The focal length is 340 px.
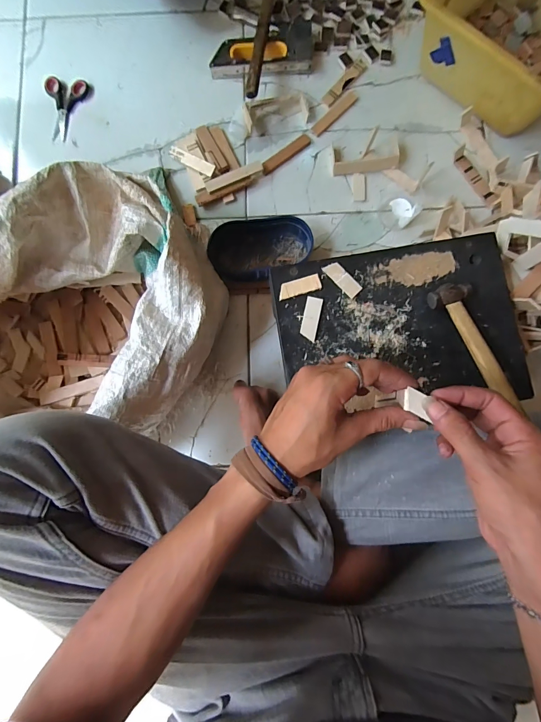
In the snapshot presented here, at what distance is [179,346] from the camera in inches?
16.81

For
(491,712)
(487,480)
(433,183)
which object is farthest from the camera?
(433,183)

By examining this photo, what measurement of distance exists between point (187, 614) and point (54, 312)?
476 millimetres

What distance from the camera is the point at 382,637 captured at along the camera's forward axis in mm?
342

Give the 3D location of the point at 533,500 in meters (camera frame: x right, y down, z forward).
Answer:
(0.185, 0.098, 0.242)

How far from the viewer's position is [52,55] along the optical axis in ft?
1.96

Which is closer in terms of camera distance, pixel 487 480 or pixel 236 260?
pixel 487 480

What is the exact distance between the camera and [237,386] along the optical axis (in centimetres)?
48.9

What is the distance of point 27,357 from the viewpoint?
54.6 cm

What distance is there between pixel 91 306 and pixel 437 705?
657mm

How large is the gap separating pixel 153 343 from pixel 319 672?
0.39 metres

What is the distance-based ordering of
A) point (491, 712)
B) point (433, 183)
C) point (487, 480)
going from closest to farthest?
point (487, 480) → point (491, 712) → point (433, 183)

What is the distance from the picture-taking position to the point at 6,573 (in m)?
0.26

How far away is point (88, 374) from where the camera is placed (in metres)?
0.54

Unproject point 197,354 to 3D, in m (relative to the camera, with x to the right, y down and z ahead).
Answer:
(-0.096, -0.009, 0.453)

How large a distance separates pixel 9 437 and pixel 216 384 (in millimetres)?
298

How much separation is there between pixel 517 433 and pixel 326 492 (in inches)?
8.52

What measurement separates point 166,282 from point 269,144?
1.111 feet

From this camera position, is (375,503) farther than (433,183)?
No

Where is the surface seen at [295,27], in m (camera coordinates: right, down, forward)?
(0.042, -0.559, 0.576)

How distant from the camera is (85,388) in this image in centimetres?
50.9

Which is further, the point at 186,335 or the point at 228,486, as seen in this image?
the point at 186,335

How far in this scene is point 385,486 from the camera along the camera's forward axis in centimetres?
40.0
